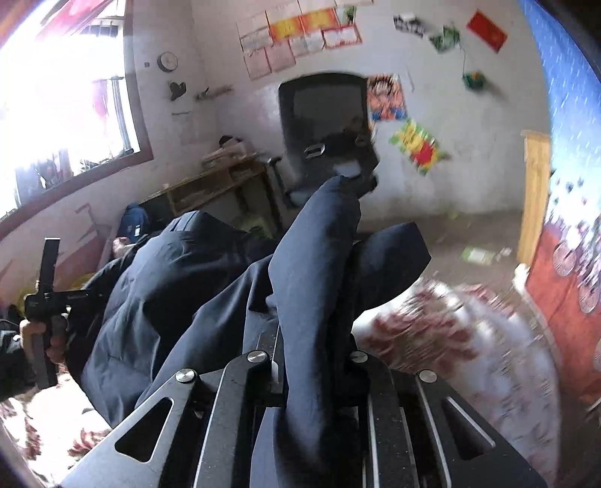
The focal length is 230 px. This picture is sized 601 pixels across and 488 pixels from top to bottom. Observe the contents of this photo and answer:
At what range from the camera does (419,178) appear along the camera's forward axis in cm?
158.1

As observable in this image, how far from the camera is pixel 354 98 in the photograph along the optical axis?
0.842 meters

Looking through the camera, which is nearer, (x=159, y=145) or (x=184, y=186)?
(x=184, y=186)

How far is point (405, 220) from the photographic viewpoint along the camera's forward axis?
170.7 centimetres

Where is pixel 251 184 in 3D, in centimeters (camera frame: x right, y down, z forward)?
(-46.8, -64.7, 202.6)

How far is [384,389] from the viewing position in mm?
61

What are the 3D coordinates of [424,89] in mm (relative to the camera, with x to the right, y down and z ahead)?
(915, -1235, 1207)

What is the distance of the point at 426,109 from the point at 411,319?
172.3 cm

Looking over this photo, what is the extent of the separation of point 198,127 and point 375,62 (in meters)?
1.508

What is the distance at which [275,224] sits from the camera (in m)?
2.148

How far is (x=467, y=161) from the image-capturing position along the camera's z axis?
4.474 feet

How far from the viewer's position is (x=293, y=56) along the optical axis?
1.345m

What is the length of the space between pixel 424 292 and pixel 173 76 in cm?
213.6

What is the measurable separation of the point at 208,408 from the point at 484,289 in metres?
0.493

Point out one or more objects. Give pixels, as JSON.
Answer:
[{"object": "jacket", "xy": [316, 270]}]

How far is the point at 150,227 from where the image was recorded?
909 millimetres

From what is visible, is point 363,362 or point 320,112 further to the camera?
point 320,112

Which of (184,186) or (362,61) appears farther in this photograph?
(362,61)
